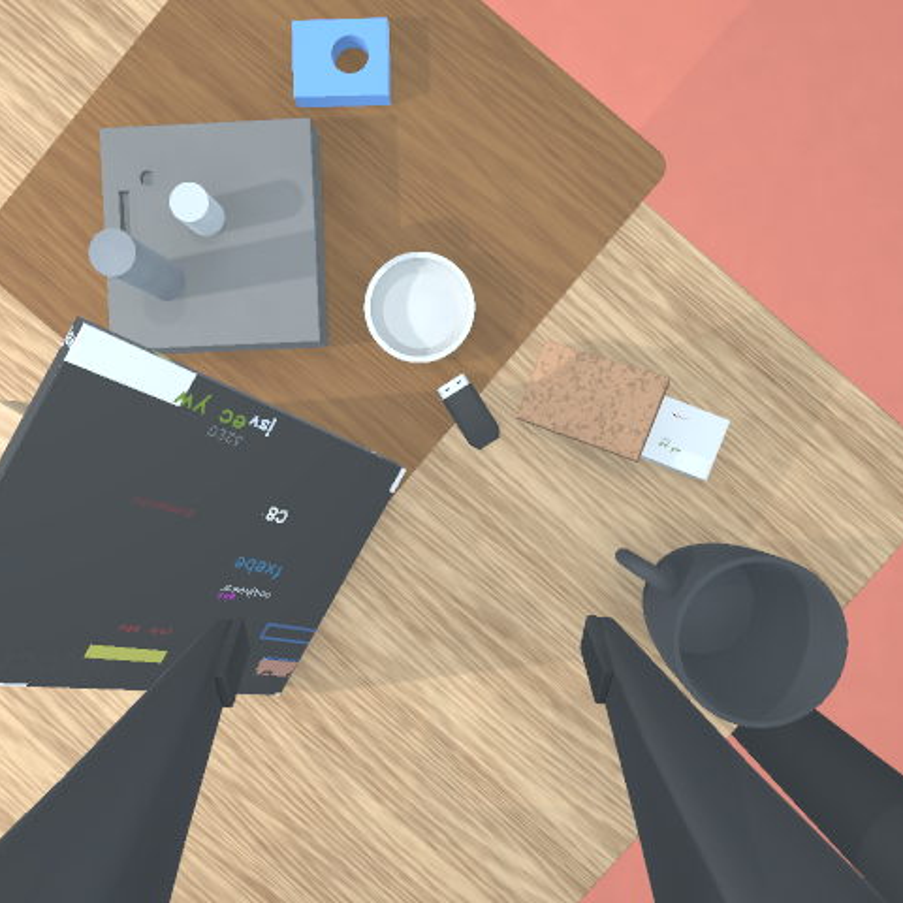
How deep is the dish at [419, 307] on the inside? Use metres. 0.011
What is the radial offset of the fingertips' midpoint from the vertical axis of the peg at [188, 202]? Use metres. 0.232
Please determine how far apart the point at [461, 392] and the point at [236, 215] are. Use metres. 0.178
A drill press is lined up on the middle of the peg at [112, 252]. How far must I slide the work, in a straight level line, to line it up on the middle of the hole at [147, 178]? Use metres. 0.065
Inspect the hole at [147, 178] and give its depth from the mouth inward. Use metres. 0.003
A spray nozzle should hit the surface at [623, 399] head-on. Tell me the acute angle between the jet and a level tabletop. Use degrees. 69
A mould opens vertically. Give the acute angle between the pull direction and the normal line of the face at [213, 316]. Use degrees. 0
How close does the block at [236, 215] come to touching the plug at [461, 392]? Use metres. 0.078
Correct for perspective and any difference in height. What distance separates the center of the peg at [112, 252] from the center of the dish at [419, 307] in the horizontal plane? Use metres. 0.159
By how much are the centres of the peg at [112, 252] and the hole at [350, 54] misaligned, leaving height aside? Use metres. 0.185
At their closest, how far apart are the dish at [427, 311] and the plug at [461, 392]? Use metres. 0.015
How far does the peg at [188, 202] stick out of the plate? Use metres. 0.024
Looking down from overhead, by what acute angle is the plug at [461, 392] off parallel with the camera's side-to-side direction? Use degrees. 58
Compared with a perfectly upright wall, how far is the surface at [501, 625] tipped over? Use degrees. 90
